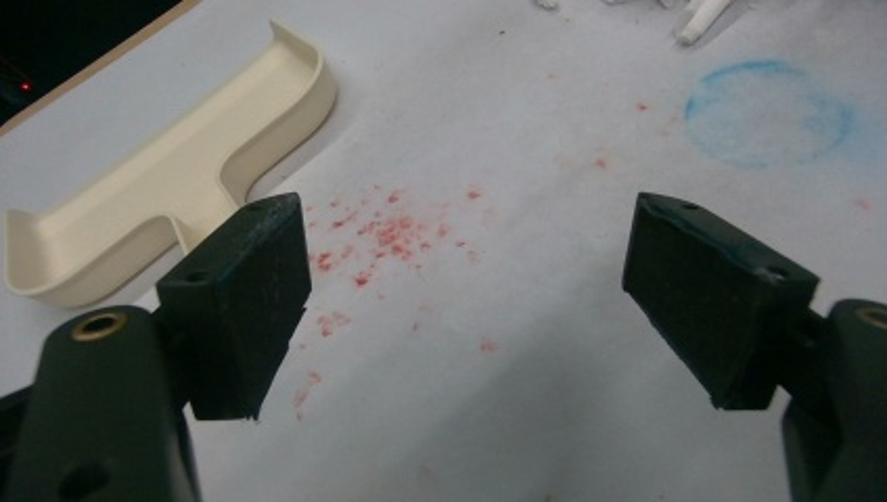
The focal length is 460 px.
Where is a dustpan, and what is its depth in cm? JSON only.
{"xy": [178, 197], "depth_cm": 22.1}
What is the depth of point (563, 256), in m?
0.14
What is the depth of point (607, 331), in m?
0.12
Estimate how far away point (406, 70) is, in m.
0.22
